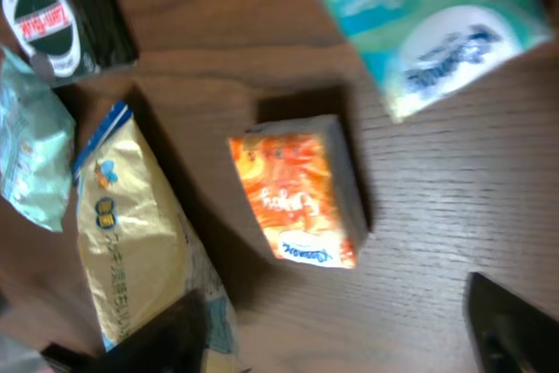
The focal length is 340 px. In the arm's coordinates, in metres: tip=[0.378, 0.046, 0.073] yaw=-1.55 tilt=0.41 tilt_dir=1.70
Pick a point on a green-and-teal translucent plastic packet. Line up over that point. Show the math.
Green-and-teal translucent plastic packet: pixel (36, 123)
Going straight down, the gripper lands at: (395, 182)
Offset right in the picture ≈ -0.229 m
Offset up in the picture ≈ 0.011 m
Picture right, in the arm's axes = (cos(yaw), sin(yaw)) = (cos(-1.55), sin(-1.55)) = (0.021, -1.000)
Picture up, in the arm's axes = (-sin(yaw), cos(yaw)) = (1.000, 0.021)
Move = offset right × picture right + offset up × picture up = -0.229 × (0.021, -1.000) + 0.011 × (1.000, 0.021) = (0.006, 0.229) m
Goal = tip + move = (0.378, 0.046) + (0.006, 0.229) = (0.384, 0.275) m
Length of the move = √(0.006² + 0.229²) = 0.229 m
Lined up already (within 0.02 m)? 0.229 ≥ 0.02, so no
